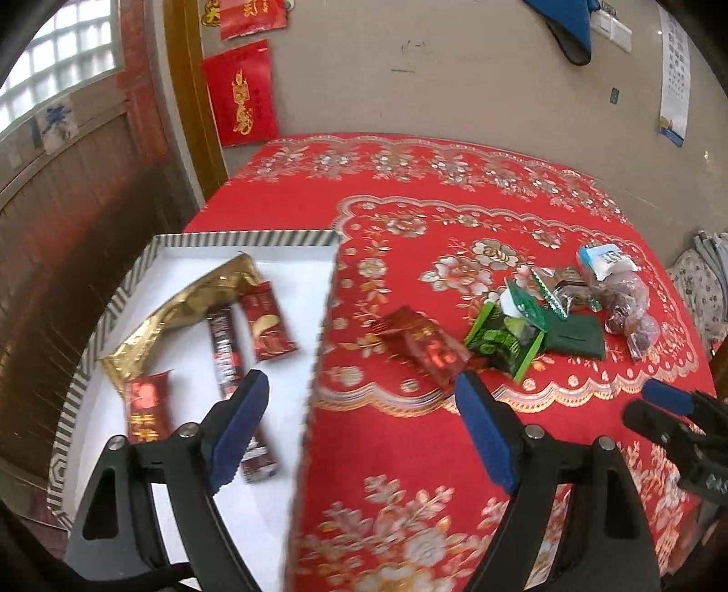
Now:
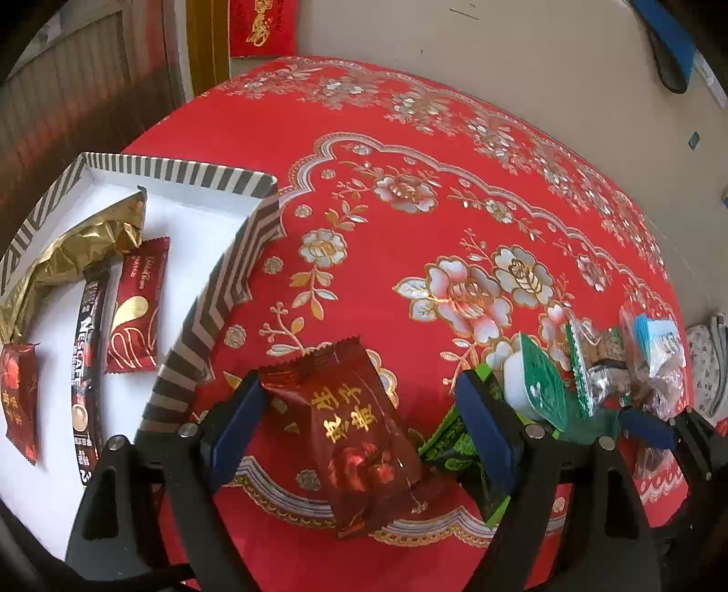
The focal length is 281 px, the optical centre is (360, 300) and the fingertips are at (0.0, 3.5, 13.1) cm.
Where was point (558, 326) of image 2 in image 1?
[527, 277]
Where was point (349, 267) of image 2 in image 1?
[391, 274]
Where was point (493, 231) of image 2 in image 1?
[467, 234]
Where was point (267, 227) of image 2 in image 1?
[338, 262]
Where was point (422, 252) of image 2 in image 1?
[428, 257]
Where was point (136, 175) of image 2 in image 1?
[215, 246]
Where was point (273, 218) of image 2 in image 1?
[338, 257]
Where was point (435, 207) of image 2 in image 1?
[427, 230]
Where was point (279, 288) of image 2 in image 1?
[355, 293]
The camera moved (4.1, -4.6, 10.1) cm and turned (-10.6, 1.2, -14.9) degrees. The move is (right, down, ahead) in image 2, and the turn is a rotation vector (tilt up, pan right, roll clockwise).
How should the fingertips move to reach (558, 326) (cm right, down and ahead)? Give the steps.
Match in image 1: (527, 277)
Lens distortion: large, but it mostly cancels out here
With the camera's turn undone = (527, 277) rotated by (10.6, -1.2, 14.9) degrees = (529, 268)
Shift in y = 268 − 326 = -58 px
Pixels from centre = 268 − 300 = -32 px
Depth = (focal length × move down − pixels from centre × move ahead) / shift = (281 × (-4.6) − (-32) × 10.1) / (-58) = (-1292.6 − (-323.2)) / (-58) = -969.4 / (-58) = 16.7 cm
Right of the camera ≈ 14.4 cm
Down from the camera ≈ 1.9 cm
From the fingertips = (right, down, depth) − fingertips = (14.4, 1.9, 16.7) − (0.0, 3.5, 13.1) = (14.4, -1.6, 3.6) cm
Between the fingers? no
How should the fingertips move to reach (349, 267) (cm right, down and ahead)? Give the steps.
Match in image 1: (391, 274)
Lens distortion: small
With the camera's turn undone = (391, 274) rotated by (10.6, -1.2, 14.9) degrees = (399, 229)
Shift in x = 399 − 349 = 50 px
Pixels from centre = 399 − 360 = 39 px
Depth = (focal length × move right − pixels from centre × move ahead) / shift = (281 × 4.1 − 39 × 10.1) / 50 = (1152.1 − 393.9) / 50 = 758.2 / 50 = 15.2 cm
Right of the camera = (x − centre x) × depth / focal length = (349 − 360) × 15.2 / 281 = -0.6 cm
Down from the camera = (y − centre y) × depth / focal length = (267 − 300) × 15.2 / 281 = -1.8 cm
From the fingertips = (right, down, depth) − fingertips = (-0.6, -1.8, 15.2) − (0.0, 3.5, 13.1) = (-0.6, -5.3, 2.1) cm
Between the fingers? no
